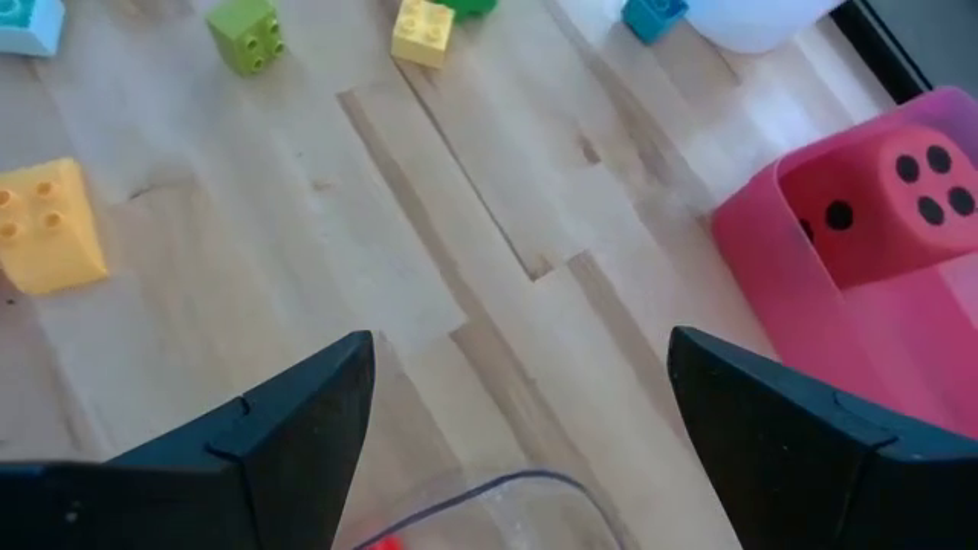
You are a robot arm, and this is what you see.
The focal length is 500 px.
To touch the green brick at 246,52, the robot must shift its gripper 14.3 cm to the left, 7.3 cm up and 19.8 cm forward.
The lateral move that lines the hand up with the yellow brick at 52,260 is 20.9 cm to the left.
Counting only the direction the gripper points, the yellow brick at 52,260 is ahead of the jaw tips by 11.6 cm.
